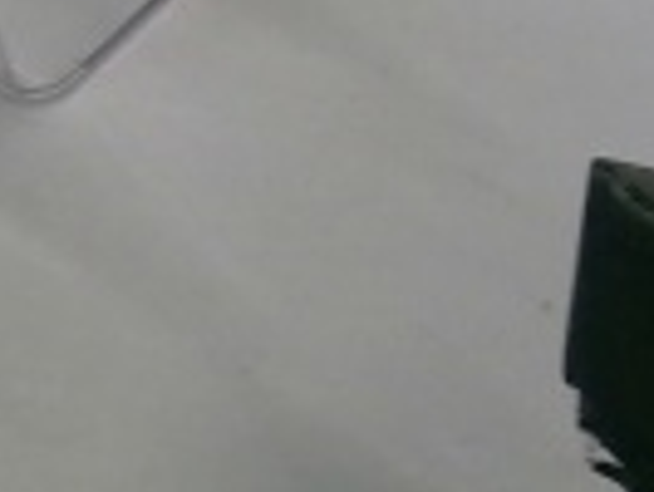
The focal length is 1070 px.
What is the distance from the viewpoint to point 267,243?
17.1 cm

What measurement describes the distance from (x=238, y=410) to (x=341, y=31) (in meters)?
0.07

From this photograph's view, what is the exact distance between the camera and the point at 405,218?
0.17 m

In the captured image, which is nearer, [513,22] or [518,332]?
[518,332]

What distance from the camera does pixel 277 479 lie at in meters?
0.15

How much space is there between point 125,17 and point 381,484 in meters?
0.10

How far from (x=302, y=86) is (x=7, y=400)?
0.242 ft

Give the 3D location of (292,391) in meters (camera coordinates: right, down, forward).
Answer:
(-0.006, 0.021, 0.159)

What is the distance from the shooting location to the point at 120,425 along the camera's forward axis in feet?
0.51

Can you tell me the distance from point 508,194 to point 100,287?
0.07m

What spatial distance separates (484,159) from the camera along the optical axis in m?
0.18

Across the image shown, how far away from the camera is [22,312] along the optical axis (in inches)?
6.45

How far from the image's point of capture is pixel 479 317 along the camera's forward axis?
16.6 centimetres

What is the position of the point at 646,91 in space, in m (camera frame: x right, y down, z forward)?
(0.053, -0.027, 0.189)

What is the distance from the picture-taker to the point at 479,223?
175 mm

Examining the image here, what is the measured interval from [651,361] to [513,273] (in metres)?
0.08

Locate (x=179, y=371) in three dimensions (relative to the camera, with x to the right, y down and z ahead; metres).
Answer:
(-0.022, 0.019, 0.160)

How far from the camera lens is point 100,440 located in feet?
0.51

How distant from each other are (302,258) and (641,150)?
0.06 metres
